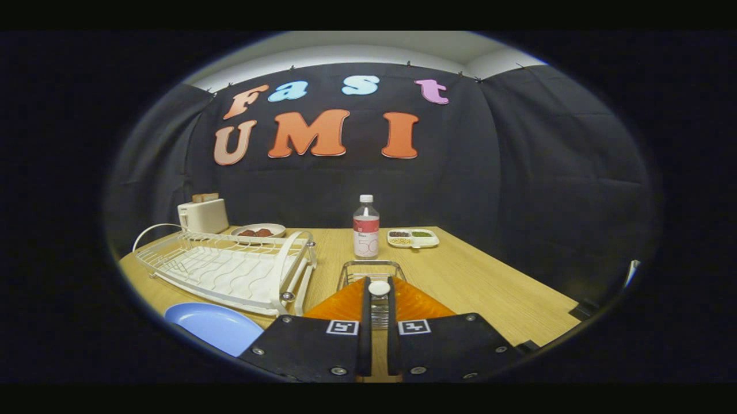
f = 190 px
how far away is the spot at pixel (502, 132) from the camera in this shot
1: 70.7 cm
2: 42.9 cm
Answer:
1: 70.7 cm
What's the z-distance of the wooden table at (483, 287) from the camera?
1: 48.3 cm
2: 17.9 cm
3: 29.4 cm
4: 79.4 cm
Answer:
3: 29.4 cm
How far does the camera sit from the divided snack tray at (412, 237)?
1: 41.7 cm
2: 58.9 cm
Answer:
2: 58.9 cm
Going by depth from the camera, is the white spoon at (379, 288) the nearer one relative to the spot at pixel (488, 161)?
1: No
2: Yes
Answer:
2: Yes
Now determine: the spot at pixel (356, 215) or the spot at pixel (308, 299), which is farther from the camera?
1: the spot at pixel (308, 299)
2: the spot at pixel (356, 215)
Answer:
2: the spot at pixel (356, 215)
